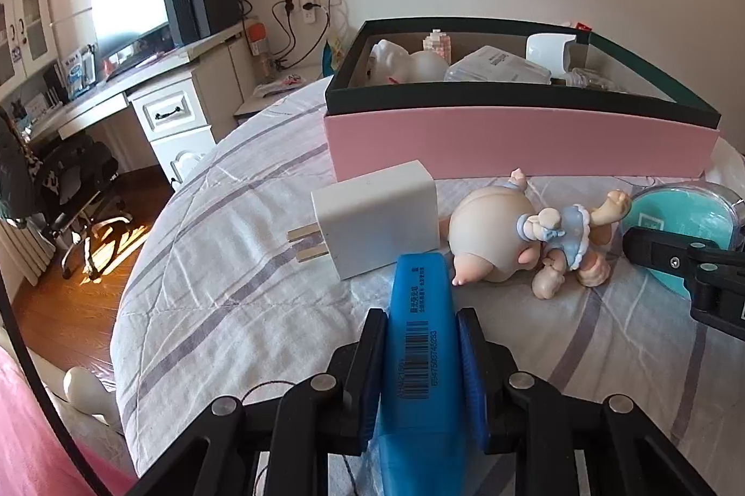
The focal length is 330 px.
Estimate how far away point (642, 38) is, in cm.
114.4
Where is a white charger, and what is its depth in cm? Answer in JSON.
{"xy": [375, 219], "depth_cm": 13.2}
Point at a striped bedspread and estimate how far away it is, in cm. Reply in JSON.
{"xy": [221, 267], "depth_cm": 14.7}
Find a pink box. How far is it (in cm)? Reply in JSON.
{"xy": [518, 146], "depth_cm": 18.2}
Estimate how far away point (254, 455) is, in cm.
6.0
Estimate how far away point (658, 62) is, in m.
1.222
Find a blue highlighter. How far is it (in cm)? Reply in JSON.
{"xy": [421, 386], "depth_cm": 9.1}
